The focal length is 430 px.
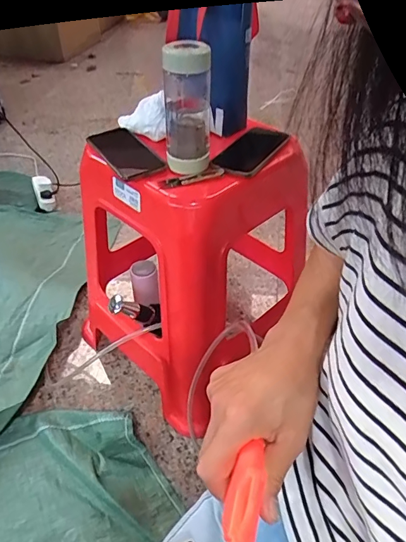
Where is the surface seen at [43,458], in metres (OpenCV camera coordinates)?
(-0.303, 0.358, 0.829)

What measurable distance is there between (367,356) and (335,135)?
74.4 cm

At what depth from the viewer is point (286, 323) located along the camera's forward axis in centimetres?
37.1

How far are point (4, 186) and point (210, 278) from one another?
1.016 metres

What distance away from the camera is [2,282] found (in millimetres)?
1093

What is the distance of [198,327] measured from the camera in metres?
0.780

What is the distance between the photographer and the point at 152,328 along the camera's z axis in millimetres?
771

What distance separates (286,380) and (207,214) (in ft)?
1.150

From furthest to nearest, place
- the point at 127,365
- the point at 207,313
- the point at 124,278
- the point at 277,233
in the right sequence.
the point at 277,233
the point at 124,278
the point at 127,365
the point at 207,313

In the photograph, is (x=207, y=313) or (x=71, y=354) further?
(x=71, y=354)

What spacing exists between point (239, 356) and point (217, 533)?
1.445 feet

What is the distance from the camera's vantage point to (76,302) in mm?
1110

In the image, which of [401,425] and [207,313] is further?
[207,313]

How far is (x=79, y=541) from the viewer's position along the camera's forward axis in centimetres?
73.3

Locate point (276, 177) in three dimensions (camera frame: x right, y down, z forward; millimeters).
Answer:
(116, -147, 686)

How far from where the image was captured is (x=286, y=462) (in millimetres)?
316

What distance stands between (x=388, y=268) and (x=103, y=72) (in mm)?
2440

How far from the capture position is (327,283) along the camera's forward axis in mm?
392

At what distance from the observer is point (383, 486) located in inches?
11.13

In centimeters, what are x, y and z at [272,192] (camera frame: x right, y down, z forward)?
(11.1, -12.5, 69.0)

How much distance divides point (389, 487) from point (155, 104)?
0.655 meters

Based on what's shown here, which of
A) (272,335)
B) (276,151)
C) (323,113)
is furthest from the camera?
(323,113)

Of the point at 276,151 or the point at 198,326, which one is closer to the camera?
the point at 276,151
